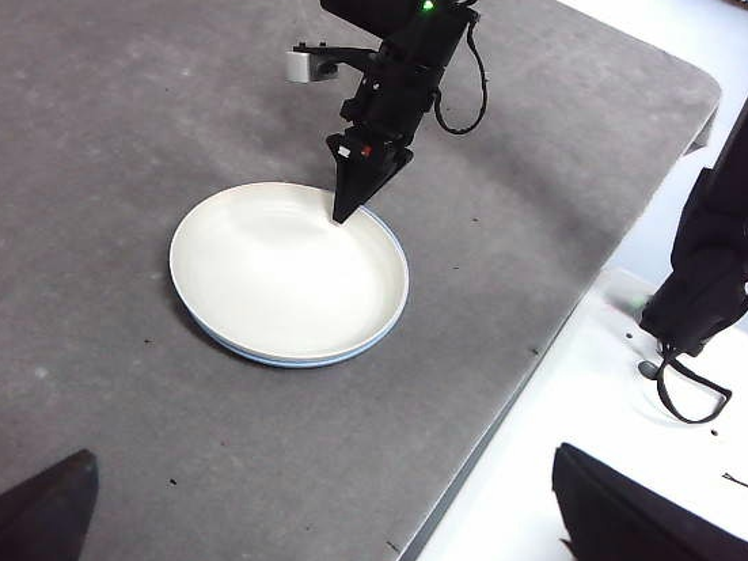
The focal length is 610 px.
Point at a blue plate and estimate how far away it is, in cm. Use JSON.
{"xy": [292, 360], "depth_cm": 48.8}
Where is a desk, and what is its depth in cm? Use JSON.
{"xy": [46, 192], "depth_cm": 58.0}
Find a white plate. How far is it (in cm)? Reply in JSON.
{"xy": [283, 269], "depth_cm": 54.8}
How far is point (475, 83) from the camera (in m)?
0.78
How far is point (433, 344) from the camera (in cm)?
53.2
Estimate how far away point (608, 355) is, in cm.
54.4
